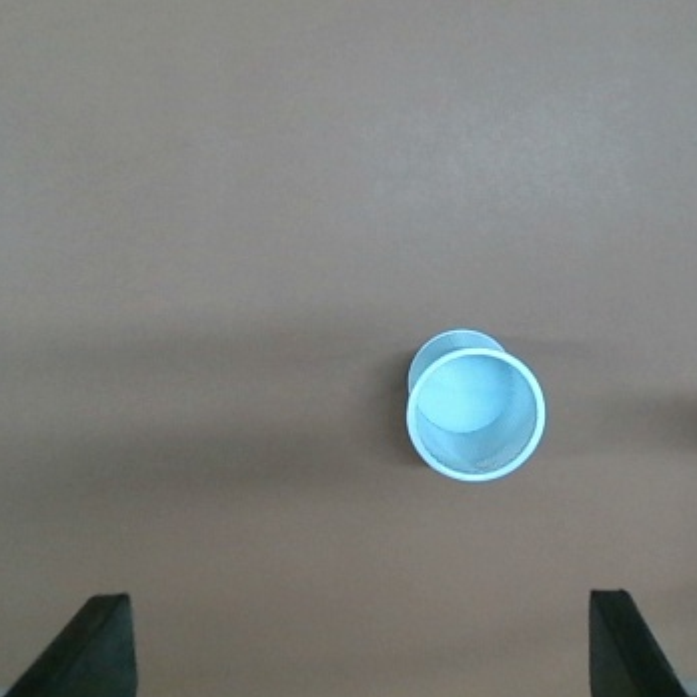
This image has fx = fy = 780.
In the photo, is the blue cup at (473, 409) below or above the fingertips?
Above
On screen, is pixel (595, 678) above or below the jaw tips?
Below
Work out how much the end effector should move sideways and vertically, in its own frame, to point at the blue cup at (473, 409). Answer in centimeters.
Right: 6 cm, down: 6 cm
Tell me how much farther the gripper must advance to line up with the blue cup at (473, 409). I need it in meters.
0.42 m
